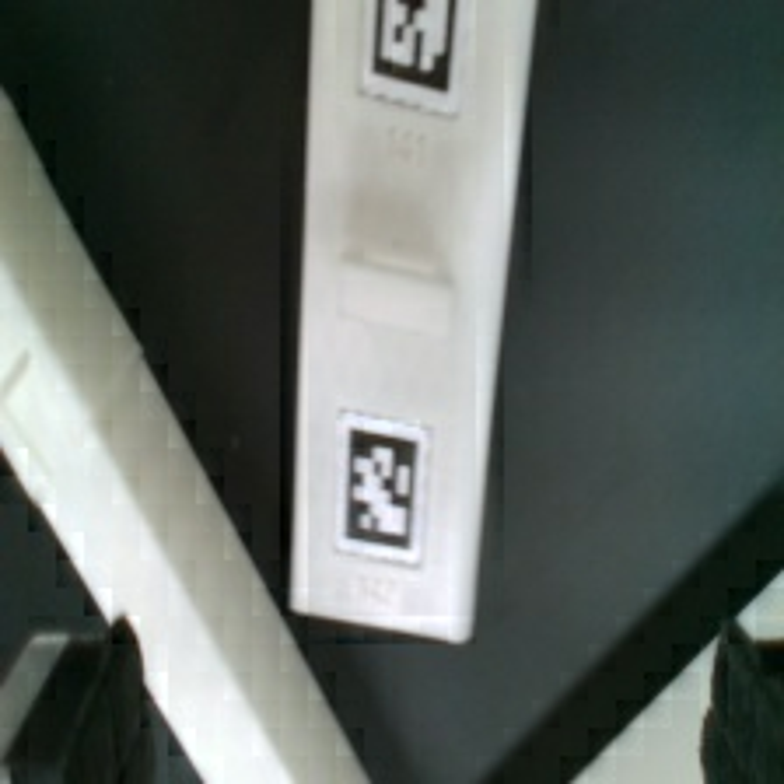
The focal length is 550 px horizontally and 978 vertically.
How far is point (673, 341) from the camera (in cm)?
16.4
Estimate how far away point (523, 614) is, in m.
0.18
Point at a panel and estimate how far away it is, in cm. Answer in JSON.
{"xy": [414, 299], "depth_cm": 13.1}
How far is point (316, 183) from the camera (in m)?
0.14
